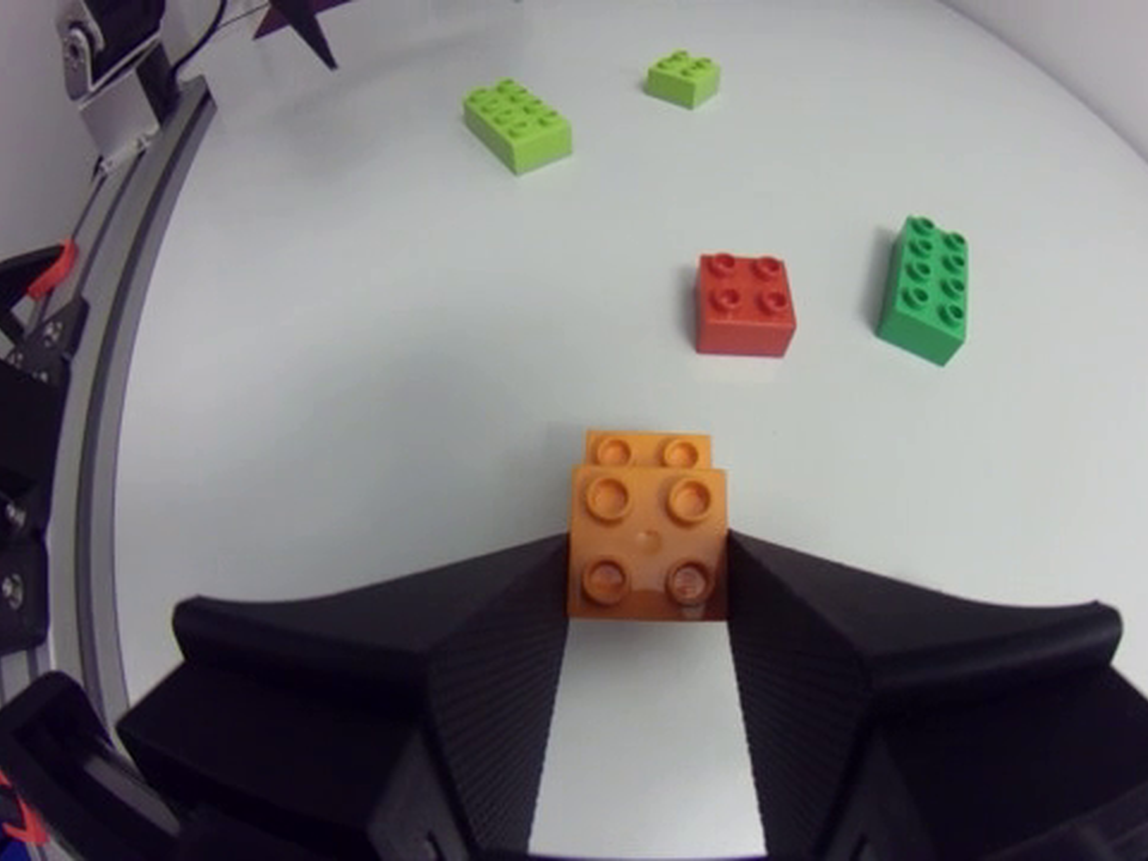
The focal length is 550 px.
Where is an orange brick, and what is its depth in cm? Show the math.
Location: (651, 508)
Edges: (570, 526), (728, 526)
Apparent span = 728 - 570 = 158 px
True span ≈ 3.2 cm
Distance = focal length * true span / apparent span = 550 * 3.2 / 158 = 11.1 cm
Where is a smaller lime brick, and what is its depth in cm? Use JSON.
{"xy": [682, 77], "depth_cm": 26.2}
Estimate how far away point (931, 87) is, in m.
0.341
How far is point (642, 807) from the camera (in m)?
0.117
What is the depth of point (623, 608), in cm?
10.3
